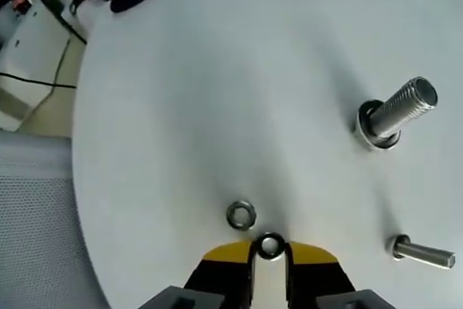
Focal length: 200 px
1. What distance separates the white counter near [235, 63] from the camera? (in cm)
Roughly 15.6 centimetres.
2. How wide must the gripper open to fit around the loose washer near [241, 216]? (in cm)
I'd put it at 2.0 centimetres.
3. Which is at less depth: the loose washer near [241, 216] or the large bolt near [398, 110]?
I'd say the large bolt.
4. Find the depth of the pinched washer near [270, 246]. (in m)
Somewhere near 0.125 metres.
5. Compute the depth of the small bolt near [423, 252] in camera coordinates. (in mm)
Roughly 88 millimetres from the viewpoint.
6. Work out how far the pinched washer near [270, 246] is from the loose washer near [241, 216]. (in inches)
My estimate is 1.1 inches.
